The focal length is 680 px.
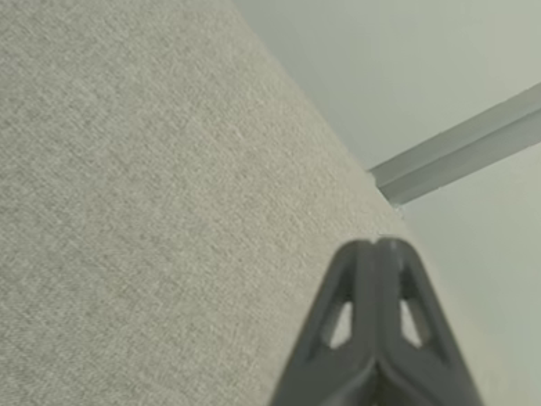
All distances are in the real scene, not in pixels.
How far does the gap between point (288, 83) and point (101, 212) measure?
211mm

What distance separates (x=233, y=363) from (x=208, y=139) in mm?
105

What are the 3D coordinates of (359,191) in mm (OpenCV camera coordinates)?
(59, -8, 437)

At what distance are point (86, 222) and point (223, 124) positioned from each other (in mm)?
114

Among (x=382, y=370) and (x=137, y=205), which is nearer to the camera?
(x=382, y=370)

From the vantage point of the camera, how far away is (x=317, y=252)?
0.34 metres

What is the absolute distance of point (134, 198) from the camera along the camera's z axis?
258 millimetres

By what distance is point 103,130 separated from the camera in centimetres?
25.9

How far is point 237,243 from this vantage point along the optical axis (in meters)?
0.29

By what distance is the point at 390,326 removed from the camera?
8.0cm

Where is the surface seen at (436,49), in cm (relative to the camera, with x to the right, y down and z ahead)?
(17.9, -16.5, 70.5)

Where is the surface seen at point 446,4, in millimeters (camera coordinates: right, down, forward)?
(181, -203, 677)

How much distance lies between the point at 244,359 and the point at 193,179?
7.8 centimetres

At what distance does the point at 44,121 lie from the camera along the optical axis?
240 mm

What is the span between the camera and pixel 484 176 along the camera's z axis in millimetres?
795

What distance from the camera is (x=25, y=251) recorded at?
21.1cm

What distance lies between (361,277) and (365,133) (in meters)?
0.71

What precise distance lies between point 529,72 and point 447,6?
117 mm

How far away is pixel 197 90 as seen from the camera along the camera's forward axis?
0.32 m
